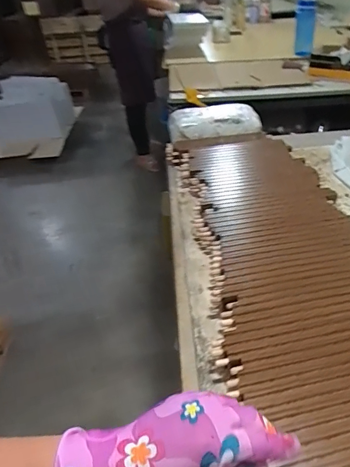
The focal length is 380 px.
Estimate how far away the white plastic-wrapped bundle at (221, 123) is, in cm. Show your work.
Edges: (167, 127), (259, 117)
Actual size ≈ 26.3 cm
Size in the image = √((259 - 167)² + (127 - 117)²) = 93 px
Depth = focal length · actual size / size in the image = 380 · 26.3 / 93 = 107.5 cm
